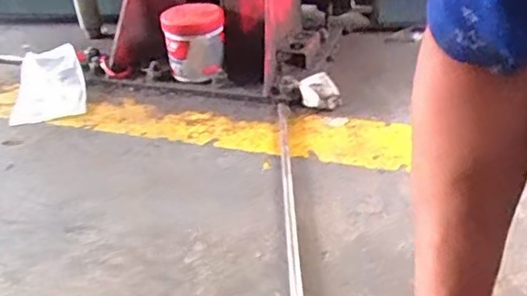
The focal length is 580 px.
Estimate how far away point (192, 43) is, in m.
1.043
